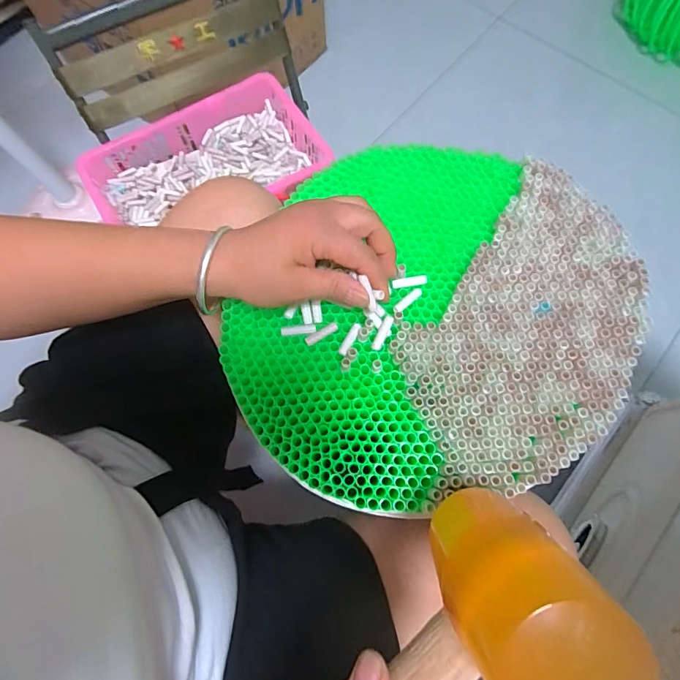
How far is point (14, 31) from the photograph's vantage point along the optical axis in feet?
3.555

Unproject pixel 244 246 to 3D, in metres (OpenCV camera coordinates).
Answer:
(-0.065, -0.063, 0.284)

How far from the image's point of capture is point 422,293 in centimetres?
34.2

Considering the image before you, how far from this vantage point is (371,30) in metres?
1.214

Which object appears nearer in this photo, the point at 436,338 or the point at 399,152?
the point at 436,338

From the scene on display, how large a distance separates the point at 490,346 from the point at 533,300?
5.2cm

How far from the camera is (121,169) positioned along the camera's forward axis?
0.641 m

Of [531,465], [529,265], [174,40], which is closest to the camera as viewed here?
[531,465]

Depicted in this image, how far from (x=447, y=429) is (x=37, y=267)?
0.301 meters

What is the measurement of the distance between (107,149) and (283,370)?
0.505 metres

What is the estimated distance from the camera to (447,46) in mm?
1182

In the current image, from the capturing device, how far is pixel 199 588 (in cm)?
32.1

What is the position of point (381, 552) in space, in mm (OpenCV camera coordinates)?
(35, 178, 350)

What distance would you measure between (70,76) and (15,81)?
0.797 metres

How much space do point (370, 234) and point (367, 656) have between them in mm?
254

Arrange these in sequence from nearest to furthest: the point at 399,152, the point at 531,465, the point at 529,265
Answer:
the point at 531,465 → the point at 529,265 → the point at 399,152

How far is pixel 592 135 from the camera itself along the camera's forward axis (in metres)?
1.162

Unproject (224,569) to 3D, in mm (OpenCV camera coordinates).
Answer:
(-96, 191, 346)

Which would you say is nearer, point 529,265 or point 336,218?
point 336,218

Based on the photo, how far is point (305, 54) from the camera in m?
1.067

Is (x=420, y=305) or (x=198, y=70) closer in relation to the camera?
(x=420, y=305)

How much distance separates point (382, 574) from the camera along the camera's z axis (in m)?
0.335

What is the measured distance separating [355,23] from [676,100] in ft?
2.984
